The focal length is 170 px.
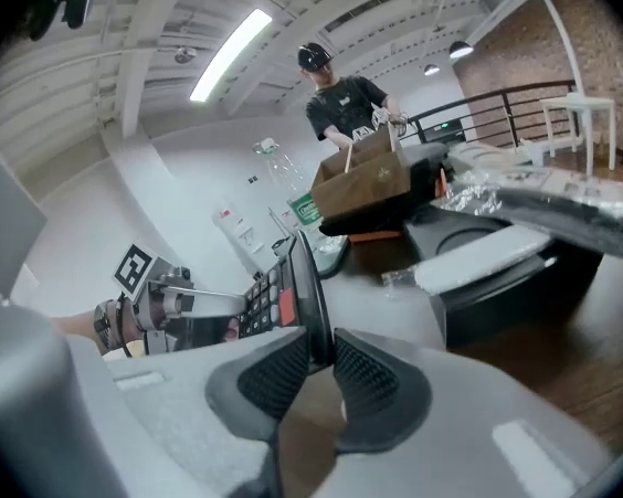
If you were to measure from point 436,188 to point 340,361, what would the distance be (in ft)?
1.090

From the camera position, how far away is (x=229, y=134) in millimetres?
2560

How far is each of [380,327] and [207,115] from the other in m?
3.688

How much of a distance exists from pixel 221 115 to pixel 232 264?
9.005 feet

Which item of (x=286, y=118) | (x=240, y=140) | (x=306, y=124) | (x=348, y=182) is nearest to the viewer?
(x=348, y=182)

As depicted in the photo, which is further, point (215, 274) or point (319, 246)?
point (215, 274)

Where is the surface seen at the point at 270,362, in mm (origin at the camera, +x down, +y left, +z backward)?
(57, 21, -73)

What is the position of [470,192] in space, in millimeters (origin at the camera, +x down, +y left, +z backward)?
(-77, -215, -166)

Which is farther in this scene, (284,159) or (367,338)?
(284,159)

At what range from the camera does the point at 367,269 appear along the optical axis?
32.8 centimetres

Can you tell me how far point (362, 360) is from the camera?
7.5cm

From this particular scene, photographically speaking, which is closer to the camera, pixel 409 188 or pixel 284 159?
pixel 409 188

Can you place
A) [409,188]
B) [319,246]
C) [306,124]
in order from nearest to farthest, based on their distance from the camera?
[409,188], [319,246], [306,124]

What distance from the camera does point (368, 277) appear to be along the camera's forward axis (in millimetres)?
310

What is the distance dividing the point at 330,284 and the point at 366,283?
8.4 centimetres

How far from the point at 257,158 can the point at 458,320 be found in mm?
3670

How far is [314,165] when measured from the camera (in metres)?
4.319

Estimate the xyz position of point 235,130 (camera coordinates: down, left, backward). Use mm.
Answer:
(-2256, 1473, -2662)

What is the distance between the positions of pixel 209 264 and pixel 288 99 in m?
4.258

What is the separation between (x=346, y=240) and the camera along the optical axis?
1.421 ft

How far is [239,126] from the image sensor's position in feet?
8.909

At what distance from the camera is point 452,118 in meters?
3.856

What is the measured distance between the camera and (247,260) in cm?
247.2
